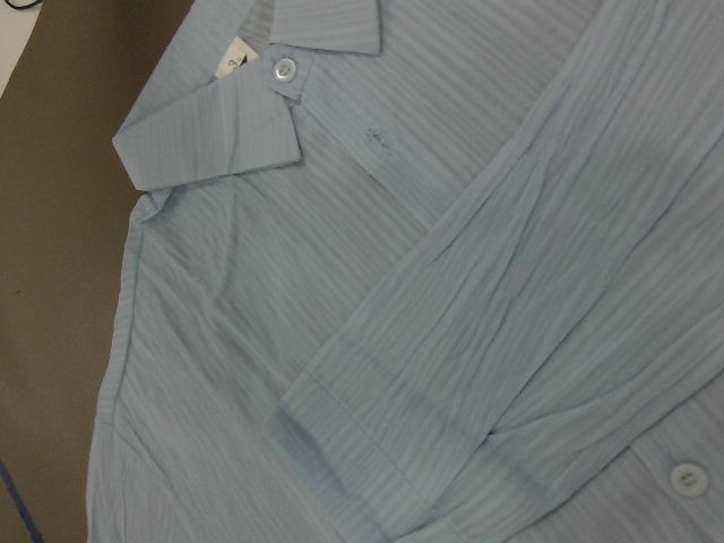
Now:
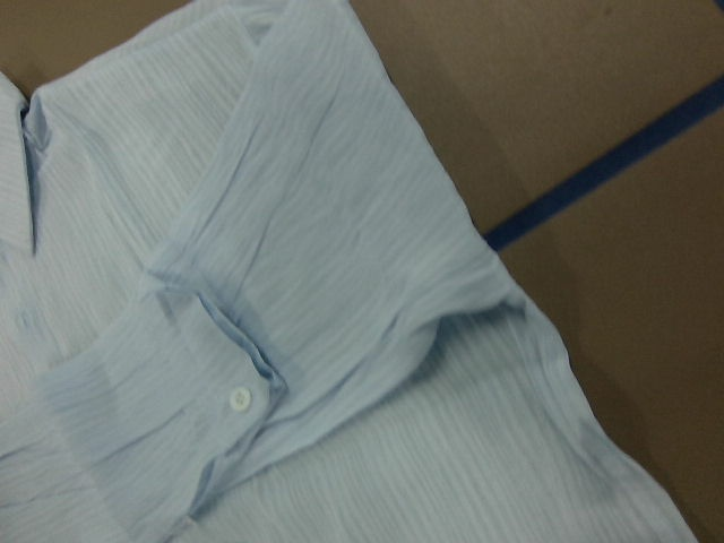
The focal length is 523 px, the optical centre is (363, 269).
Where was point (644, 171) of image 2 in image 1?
out of view
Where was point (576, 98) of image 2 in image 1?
out of view
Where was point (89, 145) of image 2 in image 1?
out of view
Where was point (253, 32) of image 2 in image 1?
out of view
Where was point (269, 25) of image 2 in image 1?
out of view
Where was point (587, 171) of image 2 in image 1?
out of view
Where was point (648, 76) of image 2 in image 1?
out of view
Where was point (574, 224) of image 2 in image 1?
out of view
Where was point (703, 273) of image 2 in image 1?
out of view
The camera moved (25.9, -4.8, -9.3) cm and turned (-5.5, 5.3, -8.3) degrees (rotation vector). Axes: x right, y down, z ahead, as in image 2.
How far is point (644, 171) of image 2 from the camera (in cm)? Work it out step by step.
Same point in image 1: out of view, so can't triangulate
Estimated depth ≈ 19.1 cm
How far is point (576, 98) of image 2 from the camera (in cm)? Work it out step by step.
Same point in image 1: out of view, so can't triangulate
Estimated depth ≈ 19.8 cm
